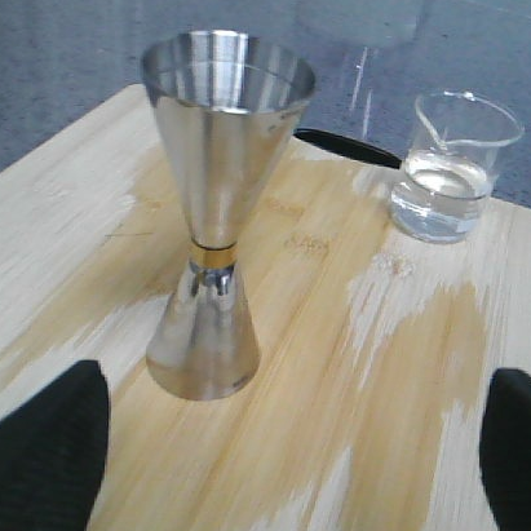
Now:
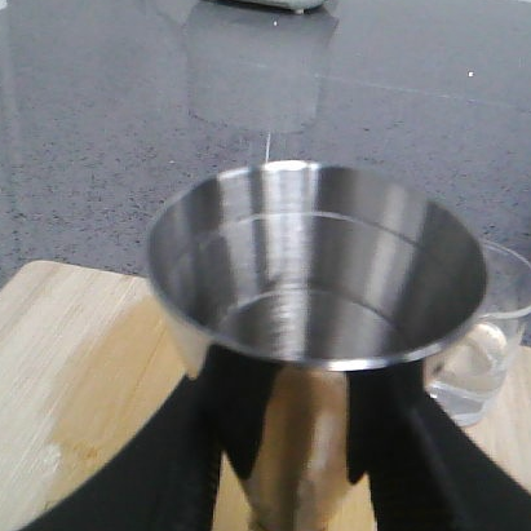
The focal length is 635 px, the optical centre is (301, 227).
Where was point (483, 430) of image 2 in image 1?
[457, 249]
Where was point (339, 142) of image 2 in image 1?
[414, 43]
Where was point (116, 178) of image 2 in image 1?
hidden
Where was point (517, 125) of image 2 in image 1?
out of view
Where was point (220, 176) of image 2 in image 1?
moved
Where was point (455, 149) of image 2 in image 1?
[526, 62]
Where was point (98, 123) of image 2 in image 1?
[204, 0]
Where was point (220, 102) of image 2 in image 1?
out of view
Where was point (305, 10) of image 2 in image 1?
out of view
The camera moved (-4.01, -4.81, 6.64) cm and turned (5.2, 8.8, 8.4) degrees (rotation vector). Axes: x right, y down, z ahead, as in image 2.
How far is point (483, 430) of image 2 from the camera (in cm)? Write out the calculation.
Same point in image 1: (457, 249)
Lens distortion: small
Corrected for the turn = (457, 249) rotated by (-5.2, -8.8, -8.4) degrees = (363, 290)
Parallax in y = 290 − 430 = -140 px
Pixels from centre = 290 − 227 = 63 px
Depth = (focal length × move down − pixels from centre × move ahead) / parallax = (635 × (-4.81) − 63 × 6.64) / (-140) = (-3054.35 − 418.32) / (-140) = -3472.67 / (-140) = 24.8 cm
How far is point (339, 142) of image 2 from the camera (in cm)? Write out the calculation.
Same point in image 1: (414, 43)
Lens distortion: small
Corrected for the turn = (414, 43) rotated by (-5.2, -8.8, -8.4) degrees = (291, 99)
Parallax in x = 291 − 339 = -48 px
Pixels from centre = 291 − 301 = -10 px
Depth = (focal length × move right − pixels from centre × move ahead) / parallax = (635 × (-4.01) − (-10) × 6.64) / (-48) = (-2546.35 − (-66.4)) / (-48) = -2479.95 / (-48) = 51.7 cm
